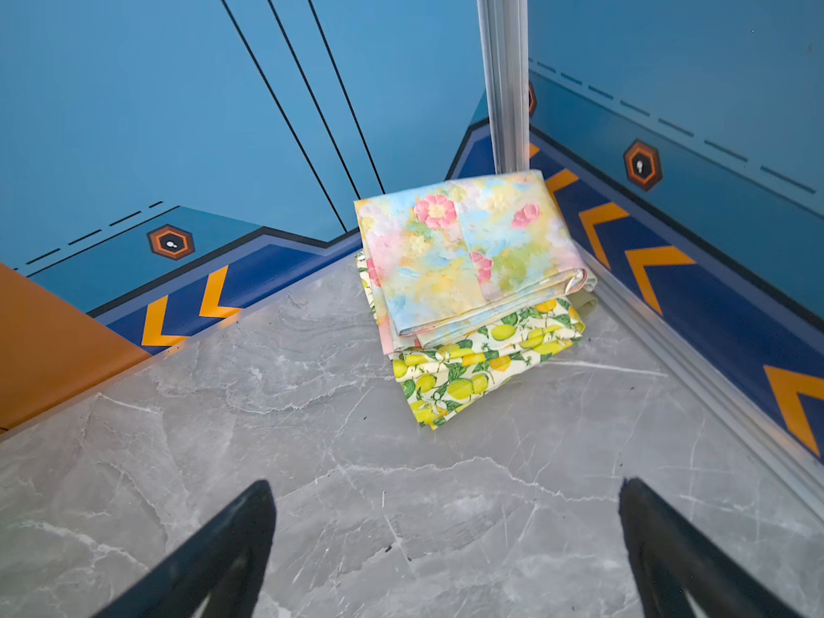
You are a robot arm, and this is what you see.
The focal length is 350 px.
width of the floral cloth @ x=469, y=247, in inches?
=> It measures about 8 inches.
